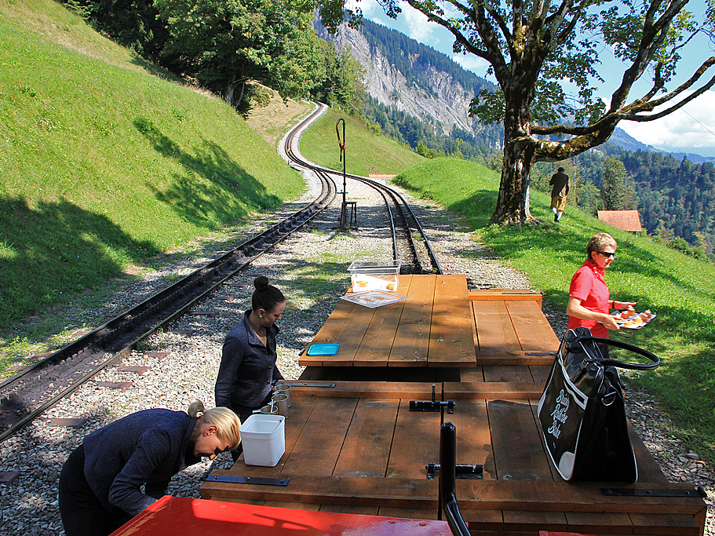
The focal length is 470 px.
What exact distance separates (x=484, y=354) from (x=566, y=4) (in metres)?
13.6

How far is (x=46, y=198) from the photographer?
37.7 ft

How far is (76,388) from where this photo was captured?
5.59 m

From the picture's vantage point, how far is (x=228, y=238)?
14677 mm

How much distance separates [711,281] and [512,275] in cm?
625

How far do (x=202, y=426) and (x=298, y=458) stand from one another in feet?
1.84

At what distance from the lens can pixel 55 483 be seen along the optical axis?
4.07 metres

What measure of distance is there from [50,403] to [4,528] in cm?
184

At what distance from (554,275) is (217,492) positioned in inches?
376

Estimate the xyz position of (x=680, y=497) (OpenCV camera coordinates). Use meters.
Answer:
(1.50, 1.07, 2.14)

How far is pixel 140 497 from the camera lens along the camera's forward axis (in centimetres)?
230

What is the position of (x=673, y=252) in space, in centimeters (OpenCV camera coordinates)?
(1406, -69, 2040)

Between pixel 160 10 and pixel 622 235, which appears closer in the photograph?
pixel 622 235

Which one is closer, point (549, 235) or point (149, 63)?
point (549, 235)

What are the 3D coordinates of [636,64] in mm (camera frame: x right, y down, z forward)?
(8098, -5902, 13358)

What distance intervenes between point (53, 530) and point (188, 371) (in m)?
2.57

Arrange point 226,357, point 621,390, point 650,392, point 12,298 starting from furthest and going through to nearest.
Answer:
point 12,298 > point 650,392 > point 226,357 > point 621,390

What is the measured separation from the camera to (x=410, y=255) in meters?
12.5

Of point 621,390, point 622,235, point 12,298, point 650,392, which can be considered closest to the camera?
point 621,390

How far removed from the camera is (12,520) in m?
3.66

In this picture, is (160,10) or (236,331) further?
(160,10)

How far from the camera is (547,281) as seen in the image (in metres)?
9.91

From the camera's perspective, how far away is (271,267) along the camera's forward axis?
1121 centimetres
